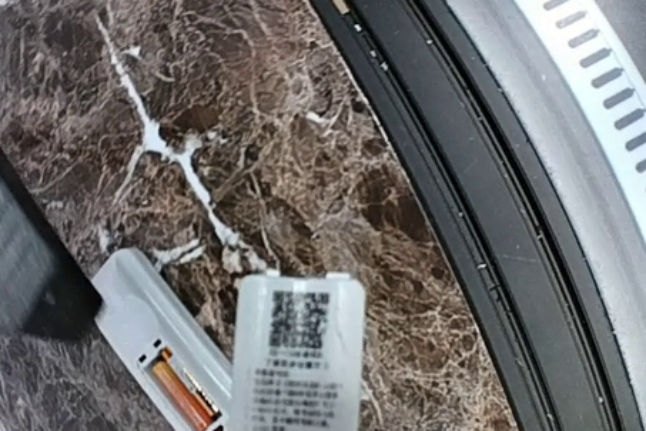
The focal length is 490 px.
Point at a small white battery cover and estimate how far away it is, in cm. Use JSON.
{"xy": [297, 358], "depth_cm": 8.7}
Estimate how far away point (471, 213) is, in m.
0.210
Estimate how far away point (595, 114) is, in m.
0.185
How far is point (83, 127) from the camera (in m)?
0.284
